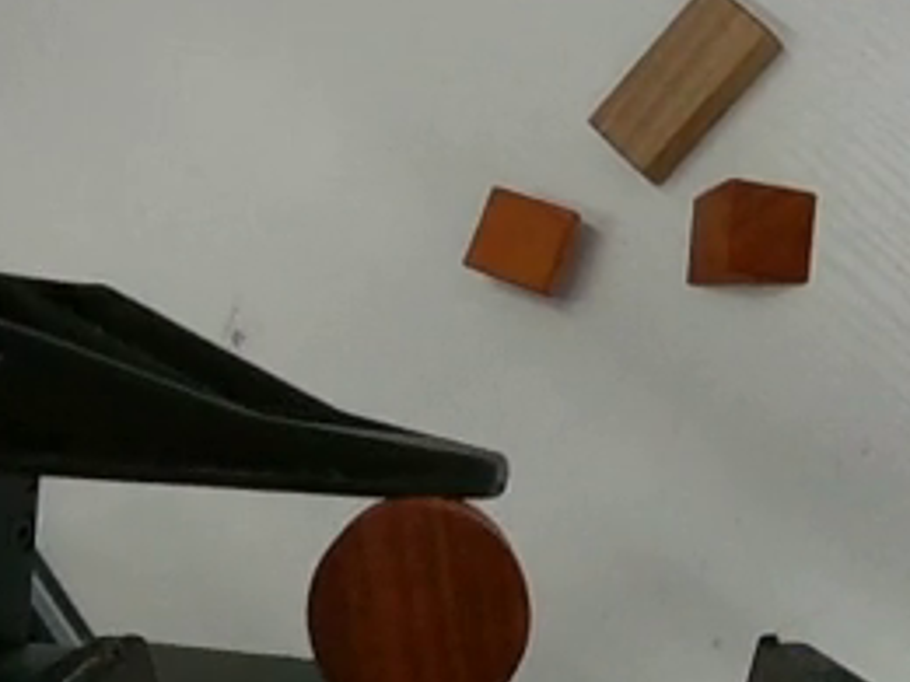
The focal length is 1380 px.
the red-brown block near 747,236 to the round reddish-brown cylinder block near 421,610 straight line	11 inches
distance from camera to the round reddish-brown cylinder block near 421,610	7 inches
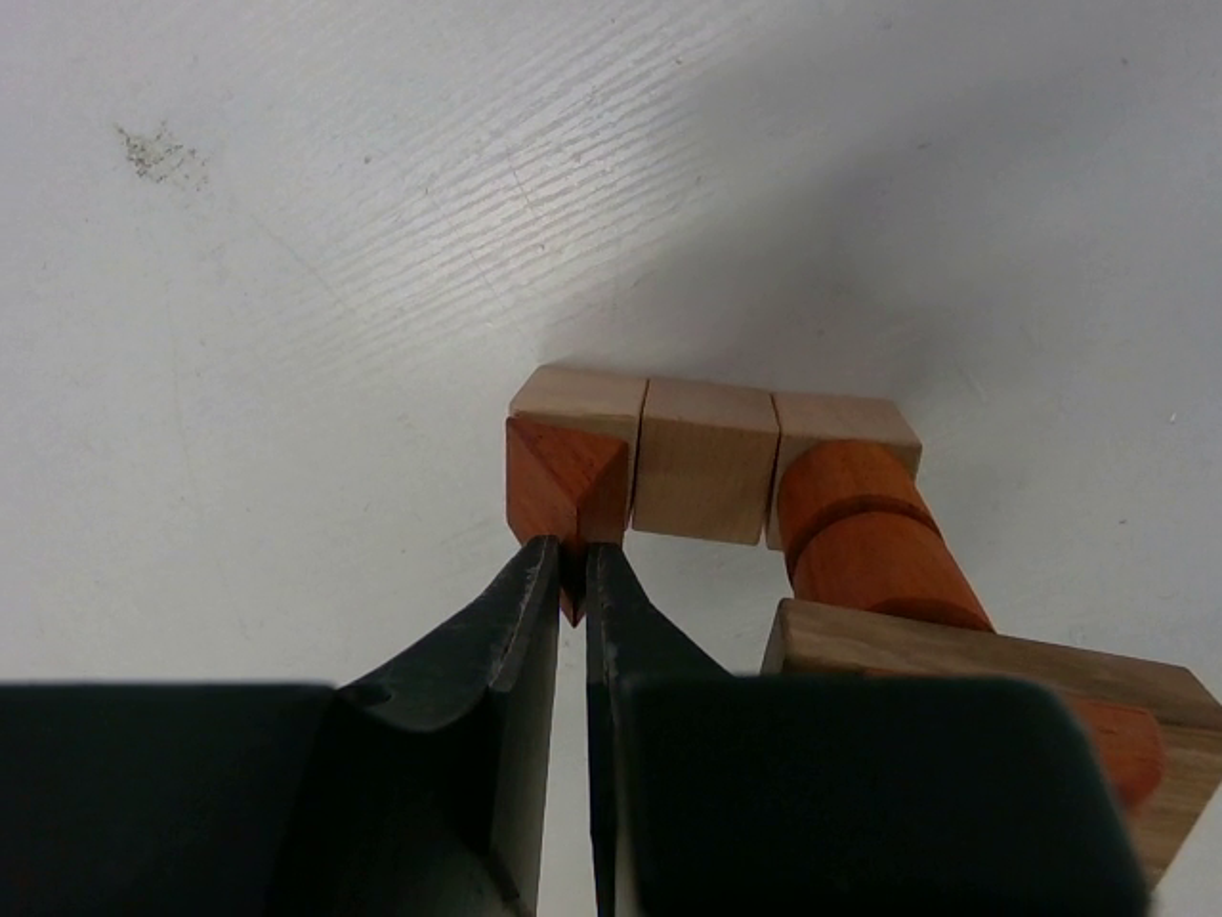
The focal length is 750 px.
distance from camera to the round reddish-brown block near 833,482	6 inches
